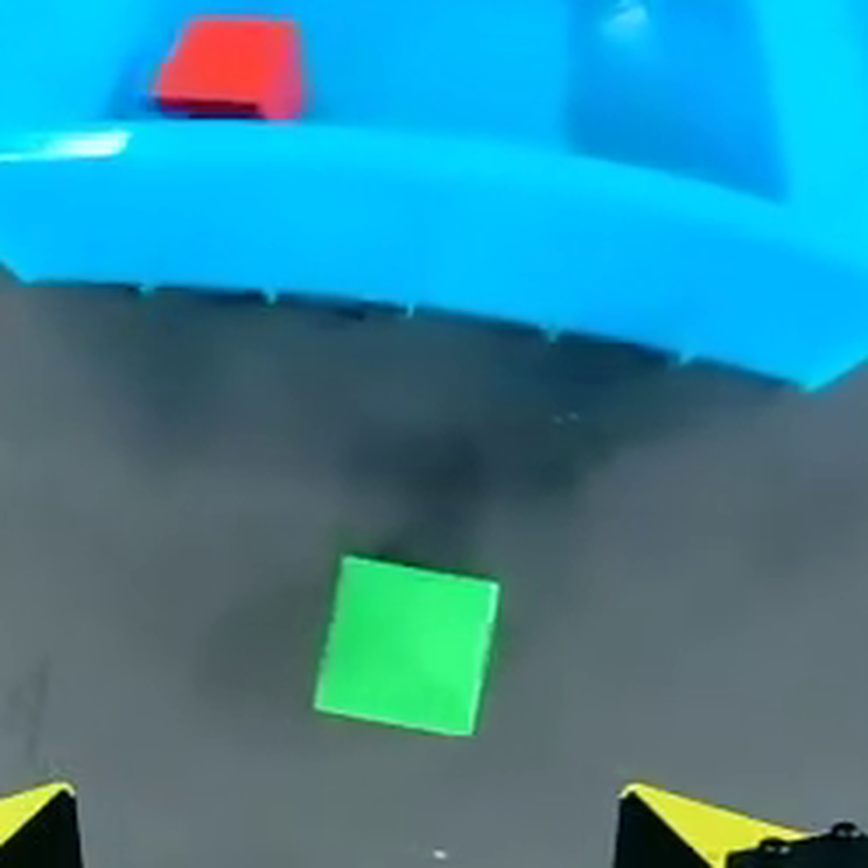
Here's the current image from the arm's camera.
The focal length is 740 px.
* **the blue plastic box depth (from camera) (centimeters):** 14
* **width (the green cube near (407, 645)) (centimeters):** 3
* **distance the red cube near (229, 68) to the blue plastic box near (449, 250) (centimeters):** 8
